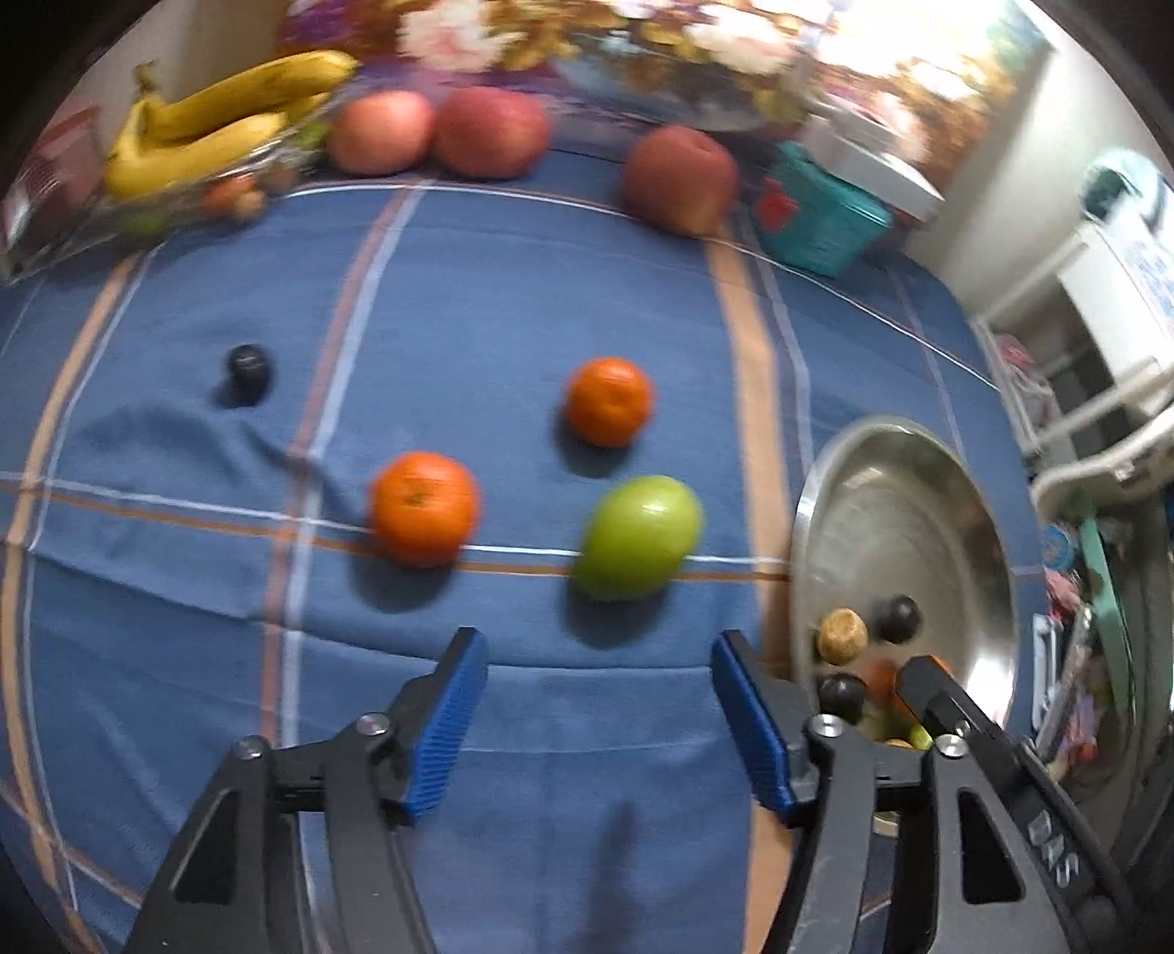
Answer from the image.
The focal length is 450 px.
### What's your best estimate of how long the green fruit at pixel (646, 525) is? Round it. Don't use digits.
Two inches

### Please tell me the depth of the small dark fruit at pixel (899, 621) as seen from the camera. Round it. Don't use digits.
Eight inches

### Work out how far the small dark fruit at pixel (899, 621) is from the orange at pixel (609, 395). Round it. Don't use digits.
Seven inches

### Which is closer to where the photo was taken from, the steel bowl or the orange at pixel (609, 395)?
The orange

